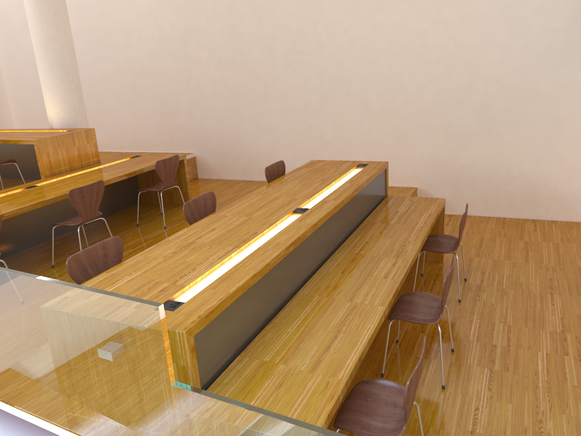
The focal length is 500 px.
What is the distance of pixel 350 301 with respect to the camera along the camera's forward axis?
2721 mm

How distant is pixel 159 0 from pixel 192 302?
577cm

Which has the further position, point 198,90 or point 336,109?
point 198,90

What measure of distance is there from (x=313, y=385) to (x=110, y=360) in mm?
814

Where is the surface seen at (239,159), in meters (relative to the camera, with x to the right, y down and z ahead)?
(-0.71, -0.81, 6.95)

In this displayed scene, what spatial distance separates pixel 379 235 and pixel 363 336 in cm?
141

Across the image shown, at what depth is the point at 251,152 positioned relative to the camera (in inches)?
269

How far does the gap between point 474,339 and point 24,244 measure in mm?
4044

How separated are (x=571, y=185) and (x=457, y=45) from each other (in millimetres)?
1918

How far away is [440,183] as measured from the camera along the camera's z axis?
5917 mm

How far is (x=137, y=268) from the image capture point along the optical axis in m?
2.54

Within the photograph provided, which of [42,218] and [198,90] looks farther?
[198,90]

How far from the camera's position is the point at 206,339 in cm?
206

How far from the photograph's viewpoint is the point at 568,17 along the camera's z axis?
4.92 meters

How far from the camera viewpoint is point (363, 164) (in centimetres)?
459

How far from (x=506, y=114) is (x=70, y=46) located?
16.0ft

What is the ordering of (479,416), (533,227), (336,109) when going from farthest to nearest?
(336,109), (533,227), (479,416)

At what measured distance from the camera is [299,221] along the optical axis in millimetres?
3103

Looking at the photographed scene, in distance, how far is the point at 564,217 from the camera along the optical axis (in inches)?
215

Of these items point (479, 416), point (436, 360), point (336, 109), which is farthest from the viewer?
point (336, 109)

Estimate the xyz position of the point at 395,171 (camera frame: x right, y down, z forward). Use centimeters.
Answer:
(127, -57, 609)

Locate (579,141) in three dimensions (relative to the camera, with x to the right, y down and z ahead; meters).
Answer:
(2.99, -0.79, 5.20)

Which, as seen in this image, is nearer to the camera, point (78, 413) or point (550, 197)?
point (78, 413)
